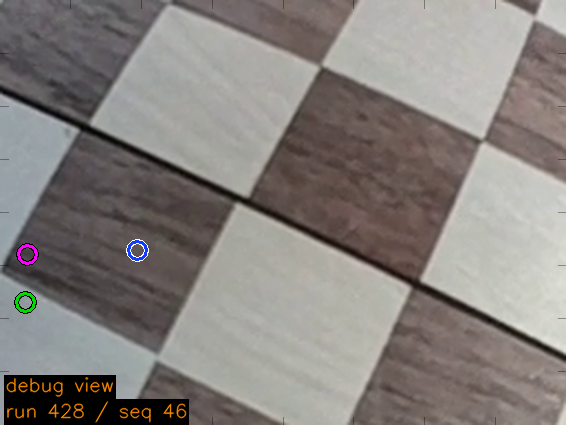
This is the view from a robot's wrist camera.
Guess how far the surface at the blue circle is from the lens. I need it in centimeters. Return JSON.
{"answer_cm": 11.7}
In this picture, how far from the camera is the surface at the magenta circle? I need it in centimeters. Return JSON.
{"answer_cm": 11.7}
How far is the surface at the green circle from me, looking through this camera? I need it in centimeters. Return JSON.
{"answer_cm": 11.4}
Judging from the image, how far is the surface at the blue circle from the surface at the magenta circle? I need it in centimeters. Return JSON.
{"answer_cm": 1.9}
